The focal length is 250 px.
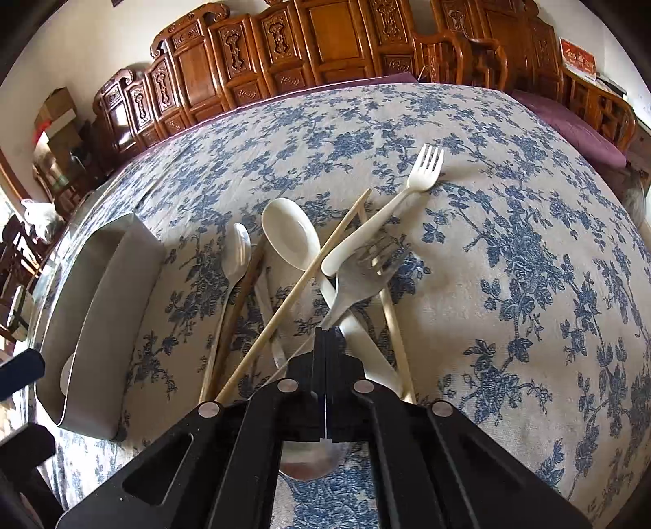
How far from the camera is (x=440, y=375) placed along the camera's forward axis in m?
0.111

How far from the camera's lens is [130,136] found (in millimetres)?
1089

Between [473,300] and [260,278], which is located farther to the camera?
[260,278]

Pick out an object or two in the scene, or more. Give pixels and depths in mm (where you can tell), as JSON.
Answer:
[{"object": "metal fork", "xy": [362, 276], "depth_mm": 143}, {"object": "pale chopstick", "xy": [301, 285], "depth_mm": 158}, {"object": "dark chopstick", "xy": [239, 300], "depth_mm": 166}, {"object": "white spoon", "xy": [289, 232], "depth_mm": 175}, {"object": "white plastic fork", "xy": [424, 178], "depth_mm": 189}, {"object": "large metal spoon bowl", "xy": [305, 464]}]

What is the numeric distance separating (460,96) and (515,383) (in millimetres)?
469

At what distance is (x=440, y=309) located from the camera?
0.132 metres

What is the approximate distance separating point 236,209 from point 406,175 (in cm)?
16.4

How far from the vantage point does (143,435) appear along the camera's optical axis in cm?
11.8

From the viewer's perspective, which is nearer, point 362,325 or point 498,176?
point 362,325

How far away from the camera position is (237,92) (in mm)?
933

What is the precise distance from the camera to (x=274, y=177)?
248mm

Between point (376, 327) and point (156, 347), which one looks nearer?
point (376, 327)

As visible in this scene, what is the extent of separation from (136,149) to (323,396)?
1.854 m

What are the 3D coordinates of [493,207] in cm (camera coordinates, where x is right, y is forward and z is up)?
(13.7, 16.3, 5.4)

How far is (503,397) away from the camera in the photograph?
0.308ft

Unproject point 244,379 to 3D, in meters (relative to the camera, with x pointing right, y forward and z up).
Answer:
(-0.047, 0.133, -0.062)

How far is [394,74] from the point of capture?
2.614 feet

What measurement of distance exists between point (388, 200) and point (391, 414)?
0.164 metres
